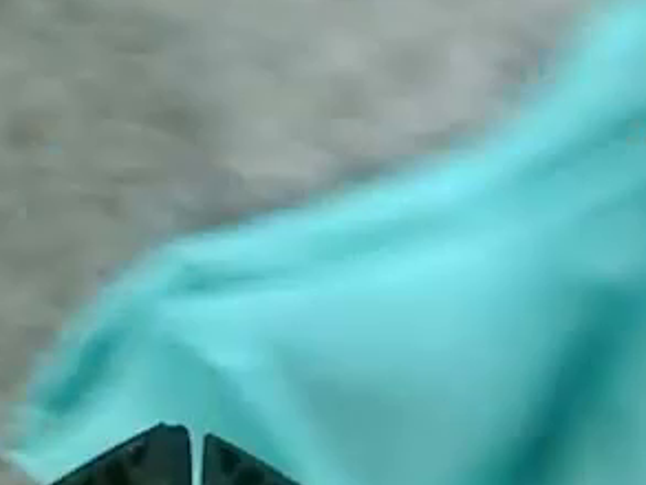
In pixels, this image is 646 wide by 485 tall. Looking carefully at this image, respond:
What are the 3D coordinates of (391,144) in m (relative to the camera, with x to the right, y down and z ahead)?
(0.011, -0.015, 0.157)

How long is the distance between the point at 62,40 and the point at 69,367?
0.055 meters

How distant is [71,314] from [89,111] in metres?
0.035

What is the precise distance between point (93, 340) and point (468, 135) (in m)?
0.070

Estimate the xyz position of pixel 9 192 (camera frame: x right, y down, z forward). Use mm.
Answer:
(-50, -8, 156)

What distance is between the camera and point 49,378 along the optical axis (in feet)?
0.552

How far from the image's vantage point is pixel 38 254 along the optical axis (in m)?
0.160

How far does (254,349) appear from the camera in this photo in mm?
158

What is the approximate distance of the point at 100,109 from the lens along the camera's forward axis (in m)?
0.152

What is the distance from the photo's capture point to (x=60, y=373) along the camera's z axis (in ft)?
0.550

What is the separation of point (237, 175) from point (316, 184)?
0.013 m

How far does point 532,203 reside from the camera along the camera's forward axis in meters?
0.155

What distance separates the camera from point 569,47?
0.154 metres

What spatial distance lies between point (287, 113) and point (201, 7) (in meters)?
0.020

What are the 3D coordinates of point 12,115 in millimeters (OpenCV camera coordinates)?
(-48, -20, 152)

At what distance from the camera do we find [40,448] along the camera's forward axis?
0.566 feet

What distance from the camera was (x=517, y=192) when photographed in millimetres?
155
